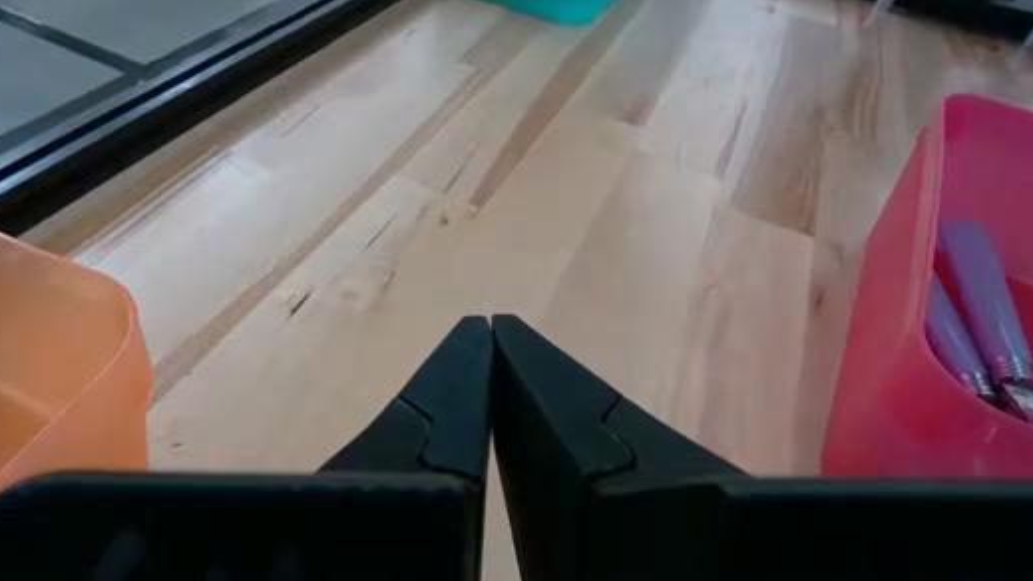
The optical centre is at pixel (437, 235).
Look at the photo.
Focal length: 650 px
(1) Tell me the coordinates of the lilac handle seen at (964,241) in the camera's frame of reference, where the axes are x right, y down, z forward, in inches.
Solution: (8.5, 0.1, 10.3)
